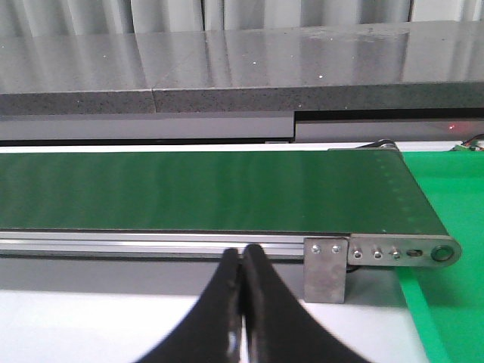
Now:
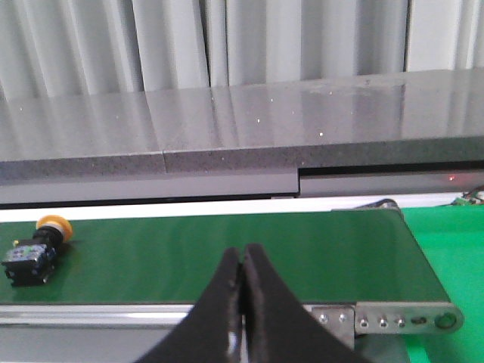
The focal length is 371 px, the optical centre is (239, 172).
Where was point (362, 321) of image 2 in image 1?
[356, 252]
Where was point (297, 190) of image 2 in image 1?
[292, 135]
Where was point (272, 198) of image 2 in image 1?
[266, 142]
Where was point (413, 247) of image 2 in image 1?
[411, 185]
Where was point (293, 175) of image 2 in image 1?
[289, 119]
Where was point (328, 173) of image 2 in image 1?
[325, 118]
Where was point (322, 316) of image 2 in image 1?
[314, 247]
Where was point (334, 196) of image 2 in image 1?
[330, 142]
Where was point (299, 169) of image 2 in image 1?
[296, 113]
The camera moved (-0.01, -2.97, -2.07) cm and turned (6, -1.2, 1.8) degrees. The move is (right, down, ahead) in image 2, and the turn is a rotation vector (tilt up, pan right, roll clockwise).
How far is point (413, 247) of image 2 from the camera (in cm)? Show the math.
Match in image 1: (411, 185)
Lens distortion: small
Without the rotation = (411, 185) rotated by (-6, 1.2, -1.8) degrees = (423, 219)
Parallax in y = 219 - 247 = -28 px
Pixels from centre = 219 - 172 = 47 px
Depth = (focal length * move down - pixels from centre * move ahead) / parallax = (371 * (-2.97) - 47 * (-2.07)) / (-28) = (-1101.87 - (-97.29)) / (-28) = -1004.58 / (-28) = 35.9 cm
